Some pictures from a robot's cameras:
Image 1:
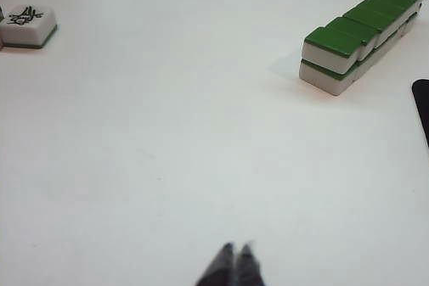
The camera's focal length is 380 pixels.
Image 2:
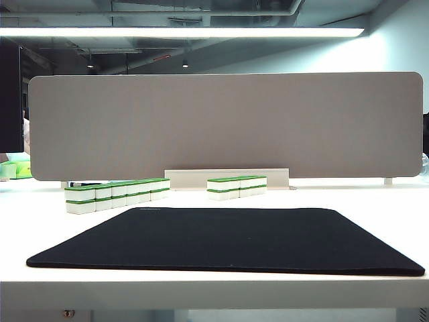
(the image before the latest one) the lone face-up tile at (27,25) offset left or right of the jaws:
20.9 centimetres to the left
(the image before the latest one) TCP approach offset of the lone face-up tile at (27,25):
26.7 centimetres
